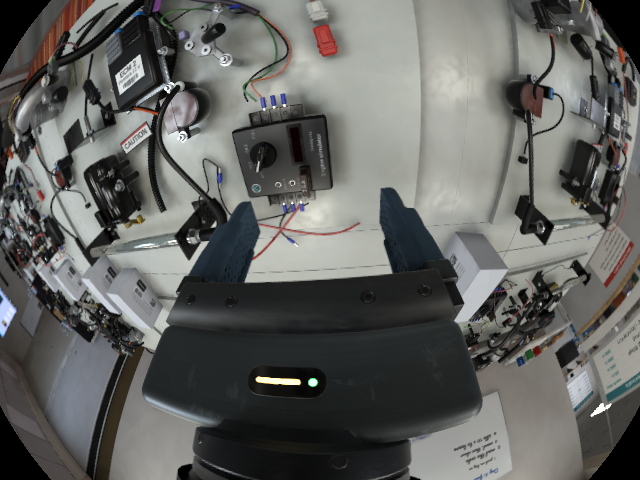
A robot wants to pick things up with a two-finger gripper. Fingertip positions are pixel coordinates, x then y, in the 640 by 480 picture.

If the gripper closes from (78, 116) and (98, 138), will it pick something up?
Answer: Yes

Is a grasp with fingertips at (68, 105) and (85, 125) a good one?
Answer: No

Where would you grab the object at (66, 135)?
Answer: [[80, 118], [88, 147]]

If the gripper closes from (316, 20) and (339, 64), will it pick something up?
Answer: No

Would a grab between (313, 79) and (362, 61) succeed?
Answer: No

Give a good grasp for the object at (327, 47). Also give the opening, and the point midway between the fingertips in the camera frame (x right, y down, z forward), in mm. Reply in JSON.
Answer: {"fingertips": [[308, 47], [341, 38]], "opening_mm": 44, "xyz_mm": [6, -244, 190]}

